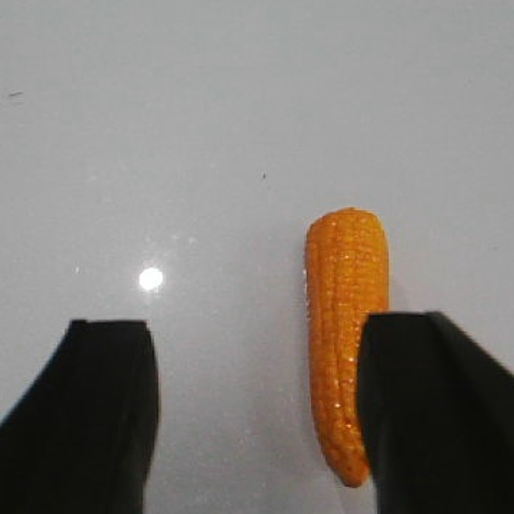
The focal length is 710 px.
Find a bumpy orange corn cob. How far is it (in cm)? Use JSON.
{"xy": [346, 242], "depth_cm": 35.7}
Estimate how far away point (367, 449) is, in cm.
11.0
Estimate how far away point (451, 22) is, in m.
0.515
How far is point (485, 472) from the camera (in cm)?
8.4
